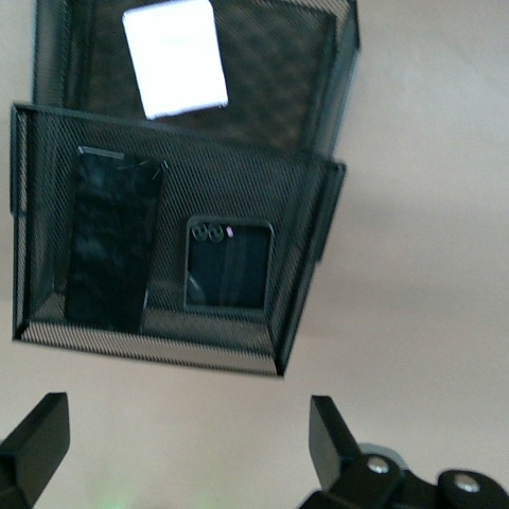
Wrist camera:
Is the black phone seen at column 228, row 266's pixel column index in the image higher than the slab seen at column 112, row 239's?
A. no
B. yes
=> B
Would pushing the slab seen at column 112, row 239 toward the black phone seen at column 228, row 266 send it rightward in this image?
A. yes
B. no
=> A
Someone facing the camera is told to glance toward the pale phone seen at column 176, row 58. With 12 o'clock straight ahead, should they glance nearer 3 o'clock or 9 o'clock?
A. 3 o'clock
B. 9 o'clock
=> A
When a scanner sweeps this picture from top to bottom, does it reach the pale phone seen at column 176, row 58 earlier than the slab seen at column 112, row 239?
A. no
B. yes
=> B
